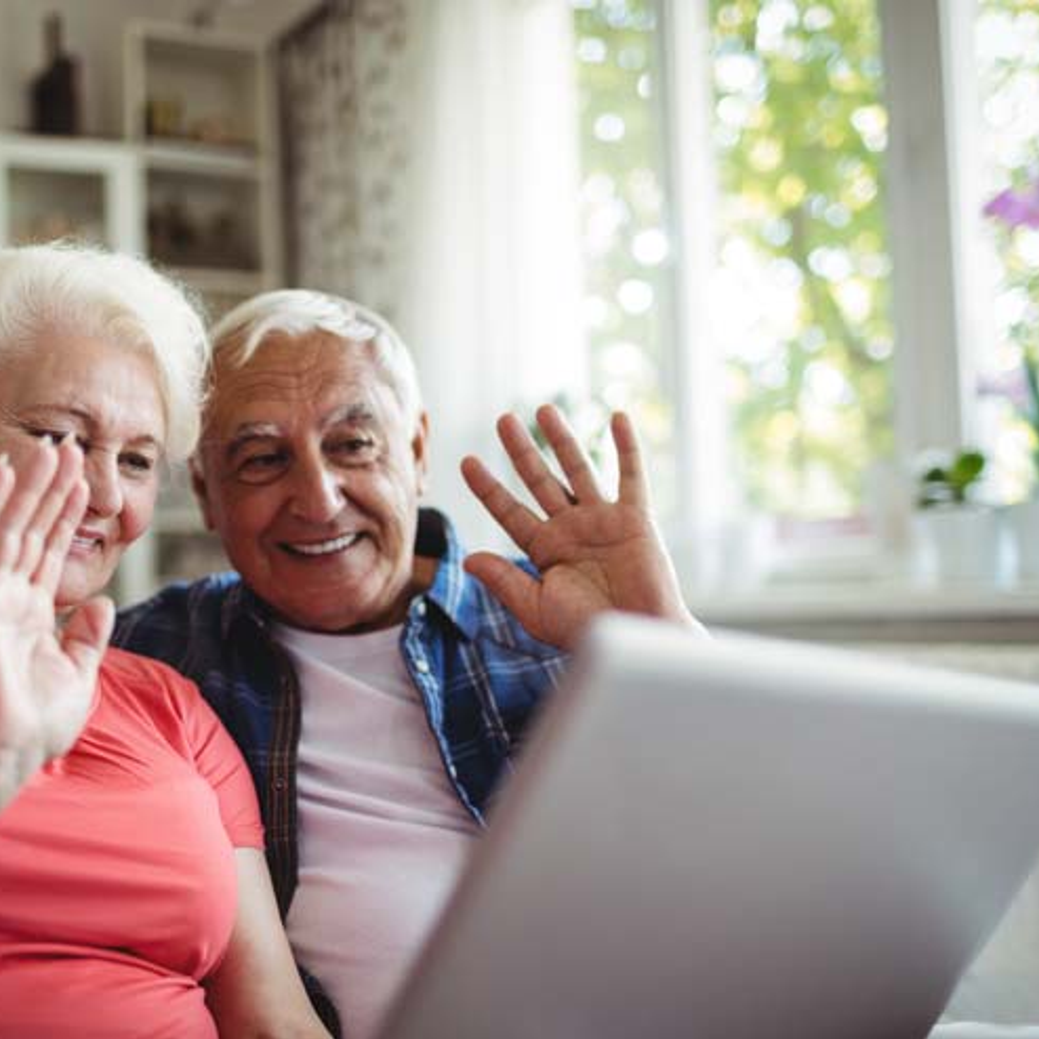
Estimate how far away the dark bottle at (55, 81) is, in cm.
454.3
